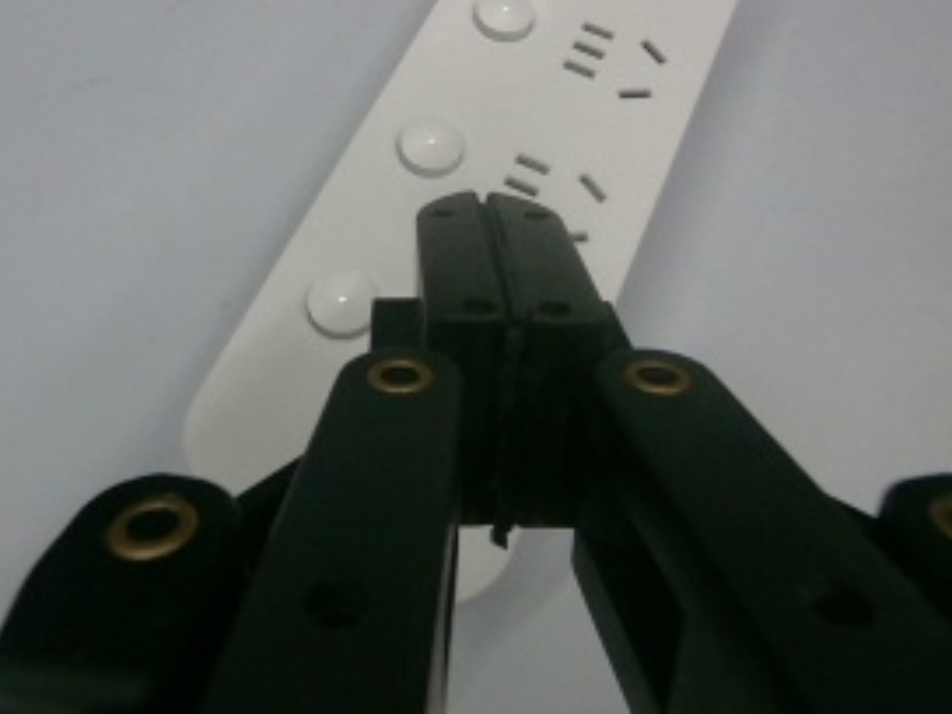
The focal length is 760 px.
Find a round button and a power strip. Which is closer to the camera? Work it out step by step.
Round button: pixel (341, 292), depth ≈ 15.7 cm
Power strip: pixel (547, 78), depth ≈ 18.1 cm
Compare the depths: 15.7 < 18.1
Answer: round button
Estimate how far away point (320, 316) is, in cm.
15.5
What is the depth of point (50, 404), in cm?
17.7
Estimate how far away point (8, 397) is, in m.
0.178
